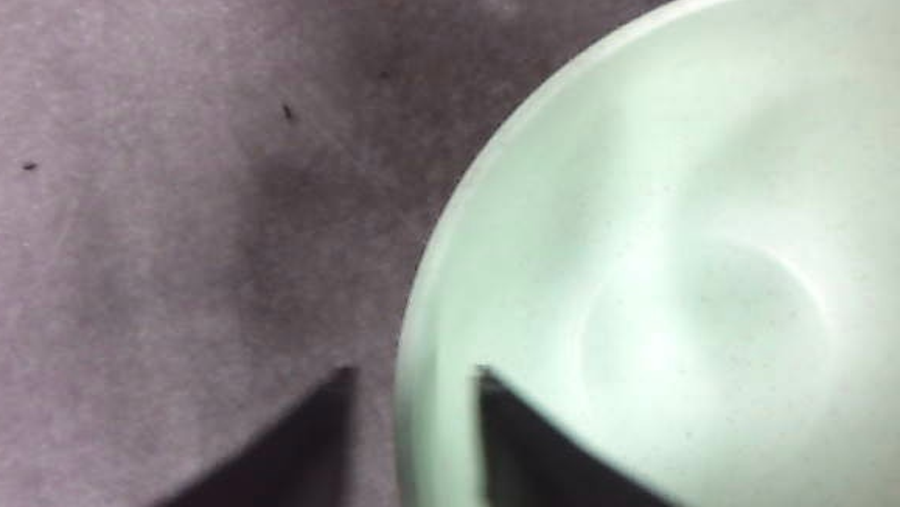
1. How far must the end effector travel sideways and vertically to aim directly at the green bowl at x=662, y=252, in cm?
right by 6.3 cm, up by 0.7 cm
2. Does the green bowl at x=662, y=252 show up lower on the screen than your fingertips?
no
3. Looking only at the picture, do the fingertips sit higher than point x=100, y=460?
yes
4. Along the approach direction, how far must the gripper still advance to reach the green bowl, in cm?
5.4 cm
